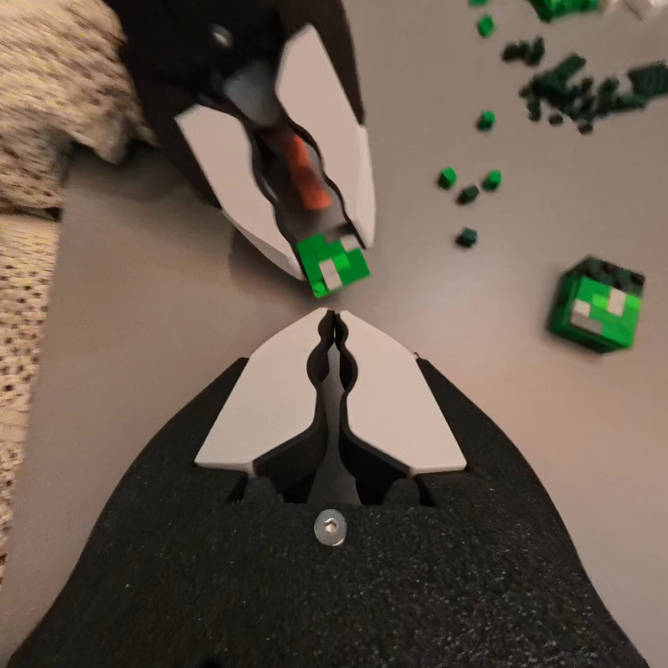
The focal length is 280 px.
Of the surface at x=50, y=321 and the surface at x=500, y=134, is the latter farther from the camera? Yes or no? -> yes
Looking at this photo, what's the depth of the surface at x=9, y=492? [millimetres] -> approx. 146 mm
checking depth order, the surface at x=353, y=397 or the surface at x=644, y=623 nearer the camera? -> the surface at x=353, y=397
